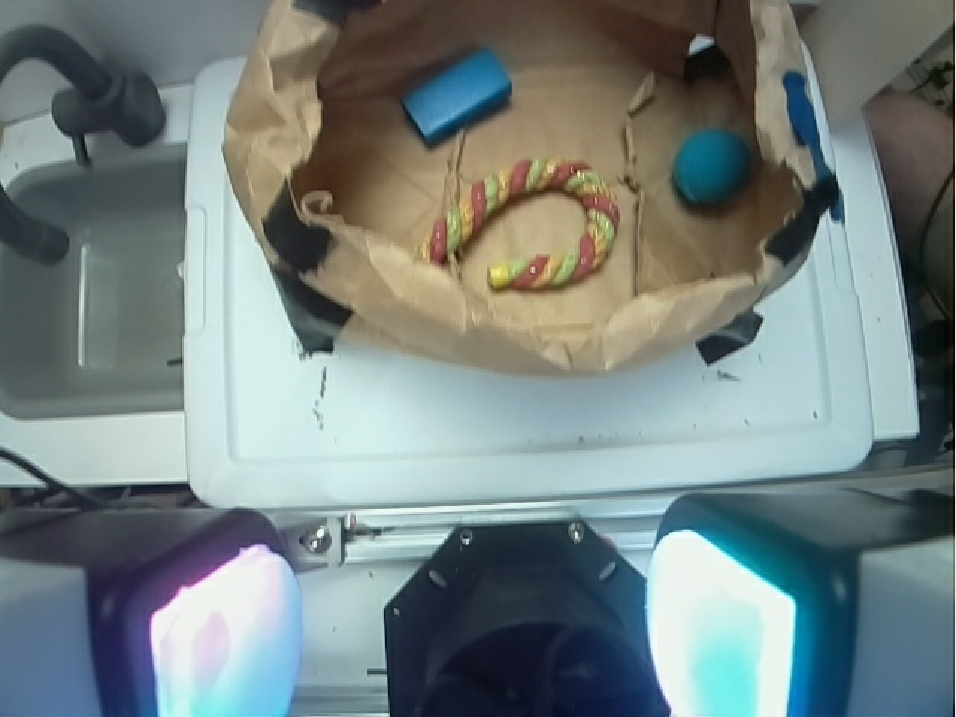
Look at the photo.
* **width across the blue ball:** 4.1 centimetres
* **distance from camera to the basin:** 36.2 centimetres
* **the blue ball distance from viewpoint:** 25.9 centimetres
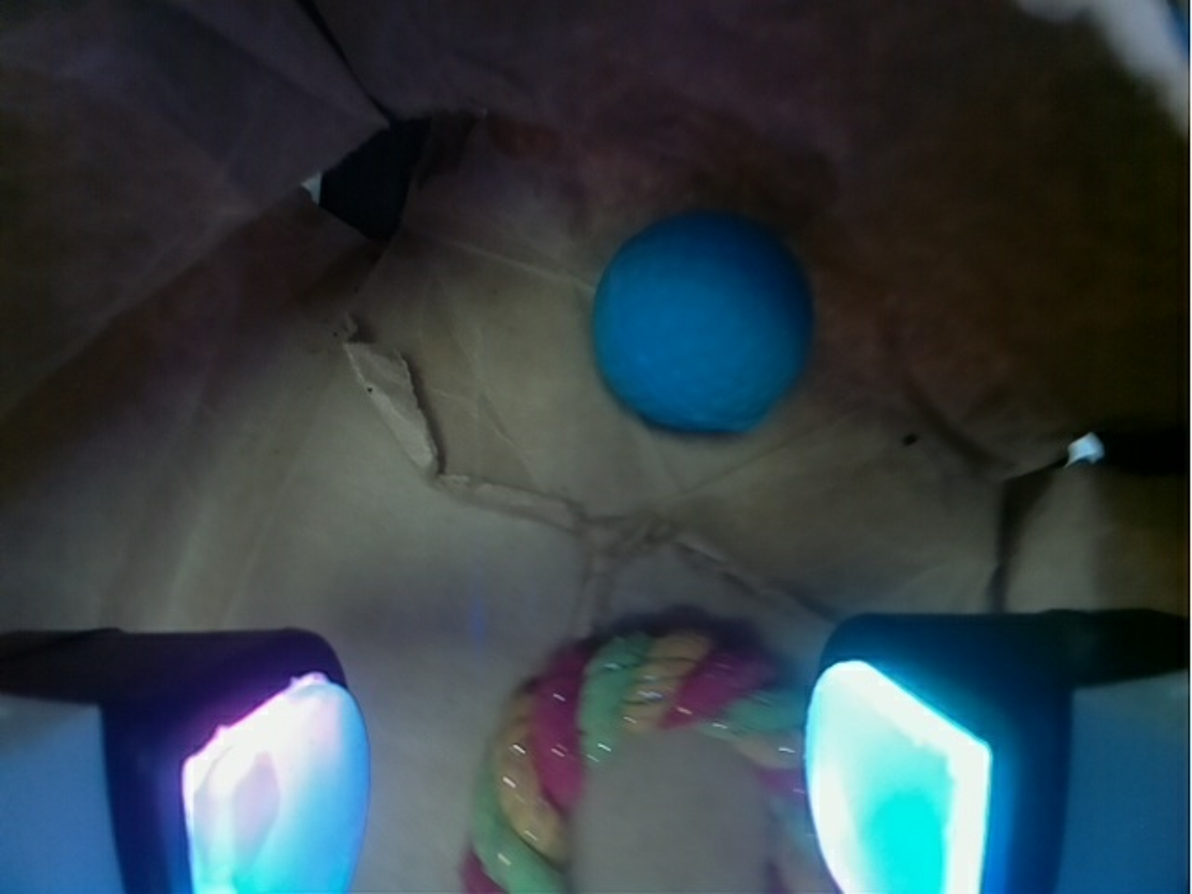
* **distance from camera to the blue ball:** 10.4 centimetres
